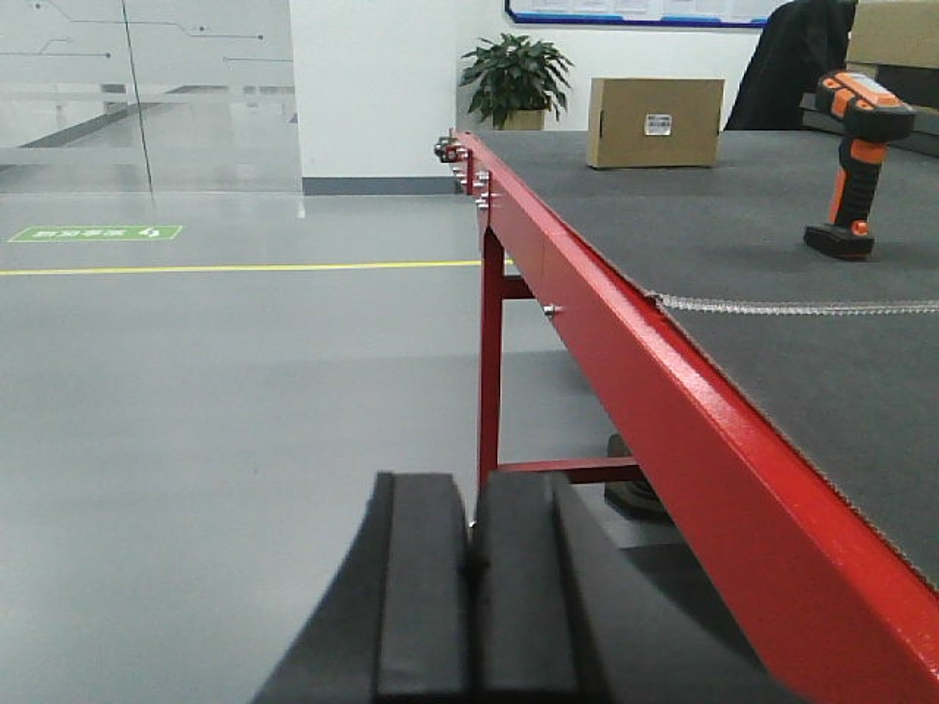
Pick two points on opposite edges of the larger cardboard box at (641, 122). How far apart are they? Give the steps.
True size ≈ 23.0 cm
Edge pixels: (589, 122), (718, 124)
Size in pixels = √((718 − 589)² + (124 − 122)²) = 129 px
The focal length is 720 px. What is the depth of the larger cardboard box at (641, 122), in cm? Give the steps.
Depth = focal length × true size ÷ size in pixels = 720 × 23.0 ÷ 129 = 128.4 cm
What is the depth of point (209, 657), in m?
1.198
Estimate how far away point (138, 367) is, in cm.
213.7
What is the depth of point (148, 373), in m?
2.099
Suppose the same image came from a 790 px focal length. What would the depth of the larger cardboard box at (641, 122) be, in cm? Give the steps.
Depth = focal length × true size ÷ size in pixels = 790 × 23.0 ÷ 129 = 140.9 cm
